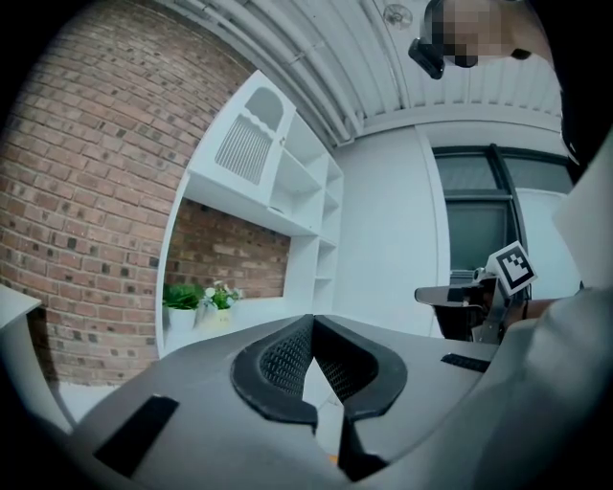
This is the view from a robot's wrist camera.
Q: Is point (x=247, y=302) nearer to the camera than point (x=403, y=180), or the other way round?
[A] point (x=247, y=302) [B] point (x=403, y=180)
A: [A] point (x=247, y=302)
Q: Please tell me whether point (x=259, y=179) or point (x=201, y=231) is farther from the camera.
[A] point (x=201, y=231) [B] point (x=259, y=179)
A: [A] point (x=201, y=231)
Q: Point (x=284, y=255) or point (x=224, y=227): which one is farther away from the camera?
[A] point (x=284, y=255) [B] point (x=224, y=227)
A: [A] point (x=284, y=255)
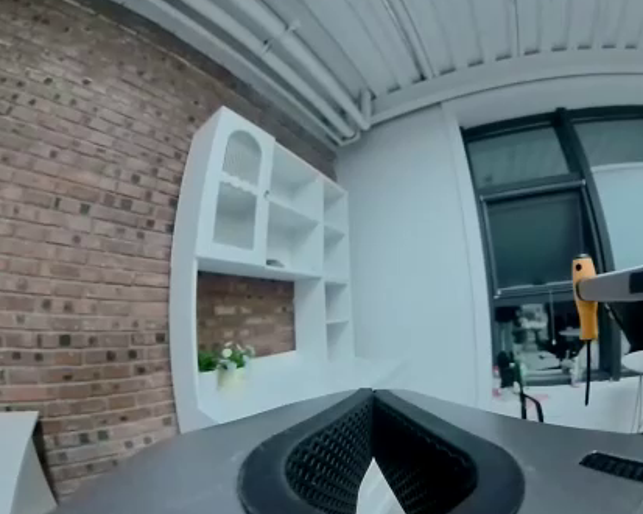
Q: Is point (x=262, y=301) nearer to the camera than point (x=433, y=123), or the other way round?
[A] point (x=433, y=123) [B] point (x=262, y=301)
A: [B] point (x=262, y=301)
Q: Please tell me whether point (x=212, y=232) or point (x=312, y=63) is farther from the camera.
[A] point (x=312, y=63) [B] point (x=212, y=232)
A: [A] point (x=312, y=63)
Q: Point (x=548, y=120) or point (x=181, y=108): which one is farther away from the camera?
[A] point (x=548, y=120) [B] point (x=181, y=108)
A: [A] point (x=548, y=120)
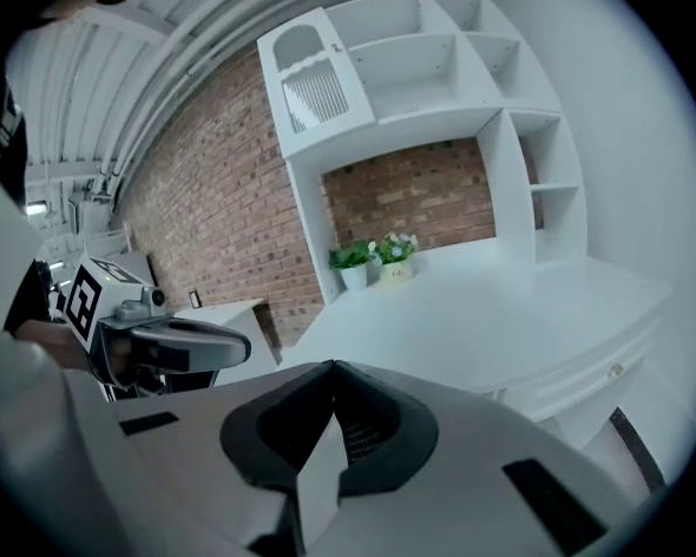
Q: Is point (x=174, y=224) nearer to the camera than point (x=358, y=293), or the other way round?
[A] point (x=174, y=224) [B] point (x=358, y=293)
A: [B] point (x=358, y=293)
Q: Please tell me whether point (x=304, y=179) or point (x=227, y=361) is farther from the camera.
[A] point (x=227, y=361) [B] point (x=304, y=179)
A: [B] point (x=304, y=179)
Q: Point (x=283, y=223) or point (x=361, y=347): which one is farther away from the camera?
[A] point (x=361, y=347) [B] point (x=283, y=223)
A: [B] point (x=283, y=223)
